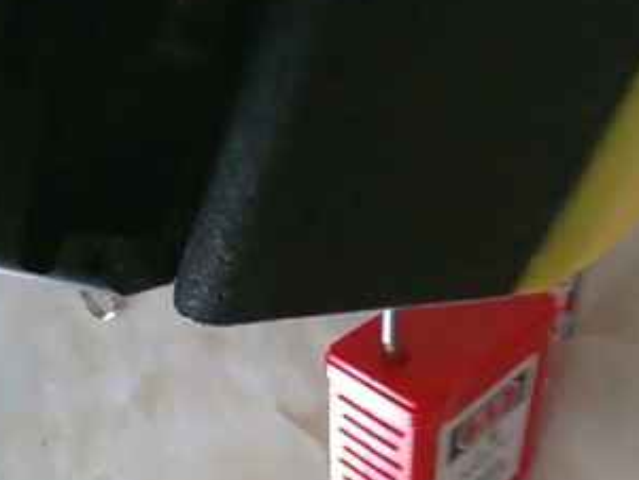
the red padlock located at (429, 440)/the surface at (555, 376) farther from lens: the surface at (555, 376)
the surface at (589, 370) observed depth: 0.16 metres
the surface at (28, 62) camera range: 0.07 metres
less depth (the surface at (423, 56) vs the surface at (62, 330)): the surface at (423, 56)
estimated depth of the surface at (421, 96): 0.07 metres
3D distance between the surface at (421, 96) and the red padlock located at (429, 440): 0.06 metres
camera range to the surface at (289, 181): 0.08 metres
